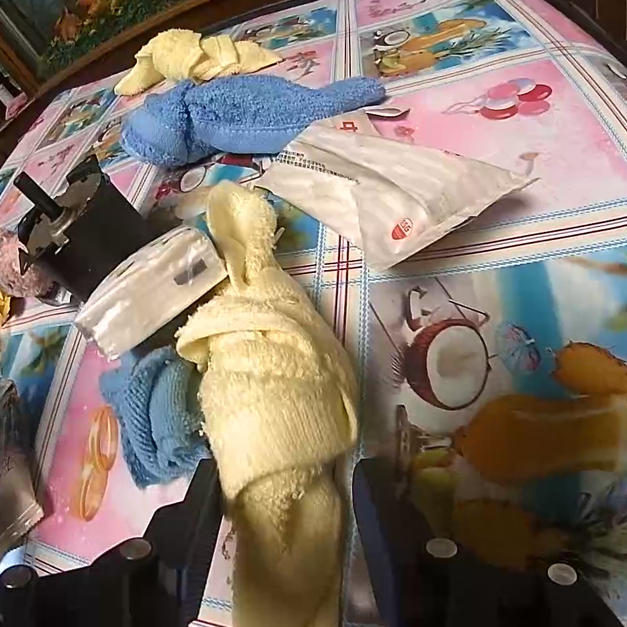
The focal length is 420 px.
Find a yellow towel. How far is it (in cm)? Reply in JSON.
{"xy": [279, 382], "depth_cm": 10.9}
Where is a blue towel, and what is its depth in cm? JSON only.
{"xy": [242, 112], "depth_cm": 20.4}
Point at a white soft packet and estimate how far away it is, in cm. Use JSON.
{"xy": [171, 273], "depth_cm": 13.2}
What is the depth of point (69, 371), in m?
0.205
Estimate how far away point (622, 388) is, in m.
0.099
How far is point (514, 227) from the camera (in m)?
0.141
